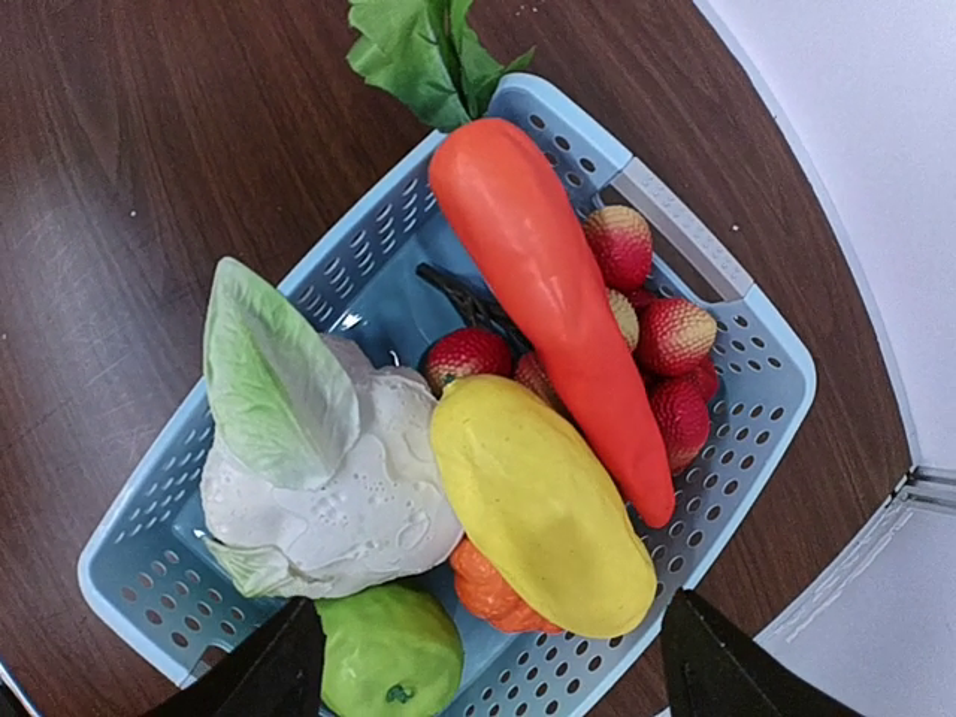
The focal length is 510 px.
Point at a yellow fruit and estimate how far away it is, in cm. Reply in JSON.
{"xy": [538, 508], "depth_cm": 15.7}
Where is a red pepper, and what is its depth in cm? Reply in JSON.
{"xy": [553, 284], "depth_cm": 17.4}
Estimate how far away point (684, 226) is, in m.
0.201
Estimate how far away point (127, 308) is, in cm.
23.2
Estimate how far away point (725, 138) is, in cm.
30.7
